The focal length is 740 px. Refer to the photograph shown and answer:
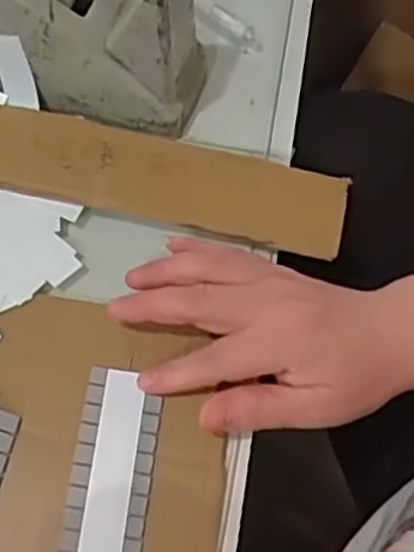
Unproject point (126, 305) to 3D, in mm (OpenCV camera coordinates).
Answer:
(-42, 16, 384)

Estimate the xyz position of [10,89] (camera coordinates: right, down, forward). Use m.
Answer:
(-0.121, -0.114, 0.453)

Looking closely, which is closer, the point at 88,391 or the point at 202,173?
the point at 88,391

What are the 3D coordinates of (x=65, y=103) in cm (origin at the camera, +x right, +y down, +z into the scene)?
(-8.8, -10.6, 46.1)

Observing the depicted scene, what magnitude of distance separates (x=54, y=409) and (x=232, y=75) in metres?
0.26

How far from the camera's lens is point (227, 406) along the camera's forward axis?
35.5 centimetres

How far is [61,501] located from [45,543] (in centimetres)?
2.1

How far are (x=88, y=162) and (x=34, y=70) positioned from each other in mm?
66

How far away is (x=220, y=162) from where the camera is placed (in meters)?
0.44

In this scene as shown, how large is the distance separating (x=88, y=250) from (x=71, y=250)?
0.53 inches

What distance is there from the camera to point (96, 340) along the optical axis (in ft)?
1.31

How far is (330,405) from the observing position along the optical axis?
36.2cm

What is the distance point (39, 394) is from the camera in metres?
0.38

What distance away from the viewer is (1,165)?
431 millimetres

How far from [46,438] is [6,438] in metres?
0.02

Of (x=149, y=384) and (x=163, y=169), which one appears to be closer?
(x=149, y=384)

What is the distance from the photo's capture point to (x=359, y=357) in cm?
36.0

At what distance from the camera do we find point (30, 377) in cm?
38.6

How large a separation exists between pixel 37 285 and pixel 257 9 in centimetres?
25.3

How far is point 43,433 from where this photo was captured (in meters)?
0.37
